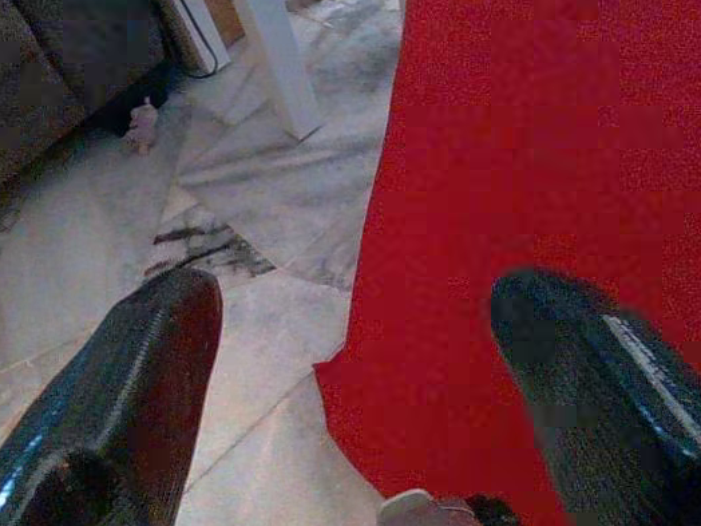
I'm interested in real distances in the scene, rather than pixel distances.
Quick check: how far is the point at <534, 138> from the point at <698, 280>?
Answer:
It comes to 11 centimetres.
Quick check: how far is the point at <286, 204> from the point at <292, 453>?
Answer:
It comes to 36 centimetres.
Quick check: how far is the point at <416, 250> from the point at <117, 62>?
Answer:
It comes to 69 centimetres.
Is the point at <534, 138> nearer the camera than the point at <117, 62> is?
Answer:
yes
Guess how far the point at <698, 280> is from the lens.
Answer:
Around 28 centimetres.
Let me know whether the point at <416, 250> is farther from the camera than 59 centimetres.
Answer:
no
